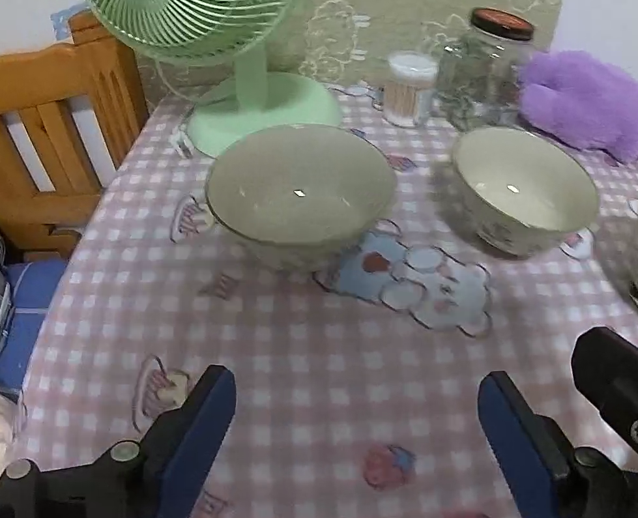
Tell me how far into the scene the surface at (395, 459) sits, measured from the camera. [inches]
I'd estimate 8.5 inches.

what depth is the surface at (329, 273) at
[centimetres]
Looks like 30.3 centimetres.

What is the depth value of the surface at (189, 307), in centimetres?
It's about 28.4 centimetres away.

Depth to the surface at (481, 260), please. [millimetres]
Roughly 309 millimetres.

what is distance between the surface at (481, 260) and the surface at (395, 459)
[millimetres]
Just about 176 millimetres.

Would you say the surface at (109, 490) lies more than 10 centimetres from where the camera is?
no

